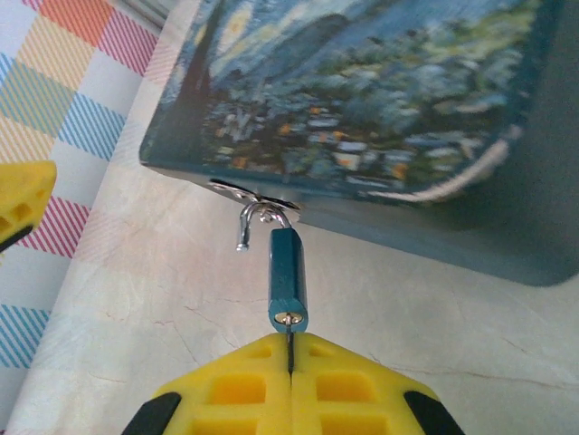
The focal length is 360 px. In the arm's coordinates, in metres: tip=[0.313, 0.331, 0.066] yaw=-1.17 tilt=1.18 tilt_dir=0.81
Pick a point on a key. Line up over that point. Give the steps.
Key: pixel (289, 341)
Going straight down, the gripper lands at: (394, 373)
Error right in the image: about 0.008 m (measured parallel to the ground, though from here the point appears left of the landing spot)
Error up in the image: about 0.000 m
Image right, in the arm's axes = (cos(yaw), sin(yaw)) = (cos(-1.17), sin(-1.17)) = (0.390, -0.921)
Image up, in the arm's axes = (-sin(yaw), cos(yaw)) = (0.921, 0.390)
Move = error right * image right + error up * image up = 0.008 * (0.390, -0.921) + 0.000 * (0.921, 0.390) = (0.003, -0.007) m
New position = tip + move = (0.313, 0.331) + (0.003, -0.007) = (0.316, 0.324) m
Length of the move = sqrt(0.003^2 + (-0.007)^2) = 0.008 m
Lined up before the move (within 0.02 m)? 0.008 < 0.02, so yes
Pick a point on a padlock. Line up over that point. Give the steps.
Padlock: pixel (288, 276)
Going straight down, the gripper lands at: (394, 373)
Error right in the image: about 0.003 m
Error up in the image: about 0.019 m
Image right, in the arm's axes = (cos(yaw), sin(yaw)) = (cos(-1.17), sin(-1.17)) = (0.390, -0.921)
Image up, in the arm's axes = (-sin(yaw), cos(yaw)) = (0.921, 0.390)
Move = error right * image right + error up * image up = 0.003 * (0.390, -0.921) + 0.019 * (0.921, 0.390) = (0.019, 0.005) m
New position = tip + move = (0.313, 0.331) + (0.019, 0.005) = (0.332, 0.336) m
Length of the move = sqrt(0.019^2 + 0.005^2) = 0.01965 m
Lined up before the move (within 0.02 m)? 0.01965 < 0.02, so yes
